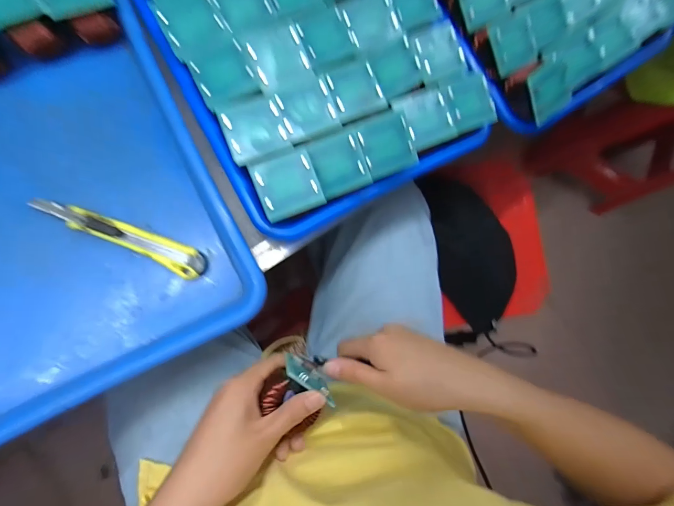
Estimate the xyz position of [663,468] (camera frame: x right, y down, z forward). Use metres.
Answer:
(0.228, 0.151, 0.226)

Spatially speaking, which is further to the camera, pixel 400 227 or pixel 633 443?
pixel 400 227

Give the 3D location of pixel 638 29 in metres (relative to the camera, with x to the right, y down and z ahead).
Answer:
(0.312, -0.231, 0.335)

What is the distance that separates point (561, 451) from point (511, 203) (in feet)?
1.683

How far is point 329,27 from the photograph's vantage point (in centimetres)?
27.7

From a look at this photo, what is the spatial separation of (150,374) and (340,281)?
24.5 centimetres

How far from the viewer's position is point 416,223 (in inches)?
15.98

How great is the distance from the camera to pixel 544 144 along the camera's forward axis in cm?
139.6

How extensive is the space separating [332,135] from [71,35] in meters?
0.235

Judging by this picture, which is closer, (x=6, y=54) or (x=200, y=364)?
(x=6, y=54)

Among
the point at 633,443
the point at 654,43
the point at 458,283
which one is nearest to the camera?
the point at 633,443

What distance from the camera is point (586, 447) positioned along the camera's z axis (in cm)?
24.4

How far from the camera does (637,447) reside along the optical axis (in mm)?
236

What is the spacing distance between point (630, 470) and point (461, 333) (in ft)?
1.334

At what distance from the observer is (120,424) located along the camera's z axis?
38.1cm

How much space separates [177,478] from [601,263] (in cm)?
131.2

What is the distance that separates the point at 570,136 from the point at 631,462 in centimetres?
139.5

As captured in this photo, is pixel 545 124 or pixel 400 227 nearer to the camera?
pixel 545 124

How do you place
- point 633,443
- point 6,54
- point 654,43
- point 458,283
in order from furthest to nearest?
1. point 458,283
2. point 654,43
3. point 6,54
4. point 633,443

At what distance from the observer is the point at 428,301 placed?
0.405m

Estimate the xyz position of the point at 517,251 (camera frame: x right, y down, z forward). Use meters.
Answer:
(0.376, -0.003, 0.670)

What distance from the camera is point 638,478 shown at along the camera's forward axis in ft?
0.745

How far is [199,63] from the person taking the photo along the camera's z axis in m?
0.256
